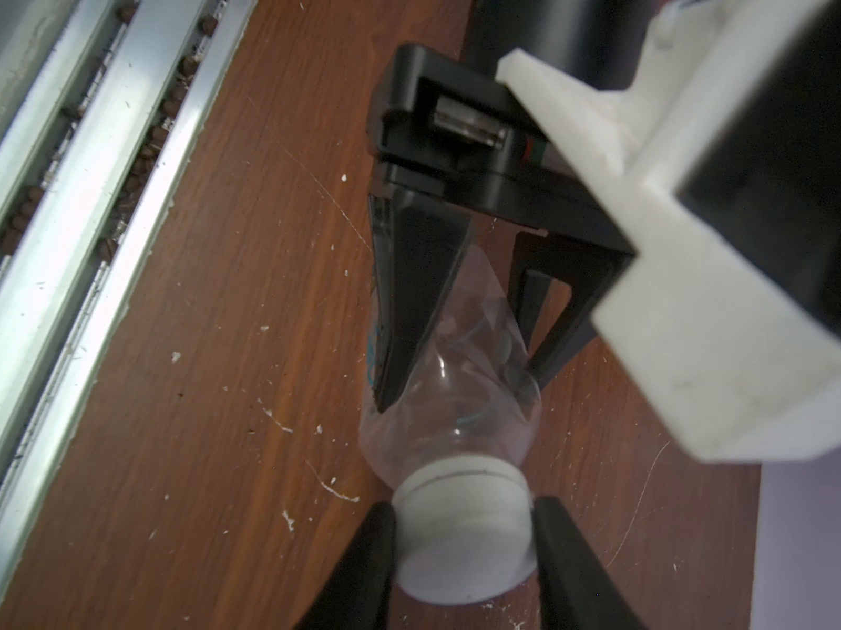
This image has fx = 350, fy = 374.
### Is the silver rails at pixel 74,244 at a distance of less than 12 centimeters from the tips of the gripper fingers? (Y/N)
N

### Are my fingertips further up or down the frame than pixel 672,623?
up

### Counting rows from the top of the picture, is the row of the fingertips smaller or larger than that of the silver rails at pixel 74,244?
larger

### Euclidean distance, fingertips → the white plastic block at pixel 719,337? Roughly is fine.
approx. 3 inches

